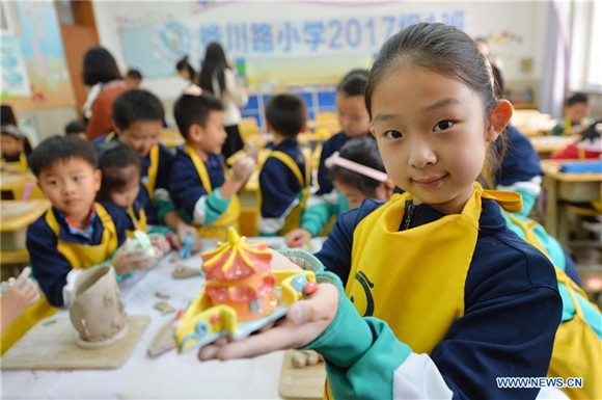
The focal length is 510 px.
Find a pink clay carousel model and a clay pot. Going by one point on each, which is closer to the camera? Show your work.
Pink clay carousel model: pixel (239, 293), depth ≈ 48.0 cm
Clay pot: pixel (98, 309), depth ≈ 81.0 cm
Comparison: 48.0 < 81.0
Closer to the camera: pink clay carousel model
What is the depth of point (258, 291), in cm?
48.4
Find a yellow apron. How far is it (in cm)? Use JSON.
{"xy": [415, 267], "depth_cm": 59.5}
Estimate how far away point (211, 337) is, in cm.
45.6
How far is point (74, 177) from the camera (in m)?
1.028
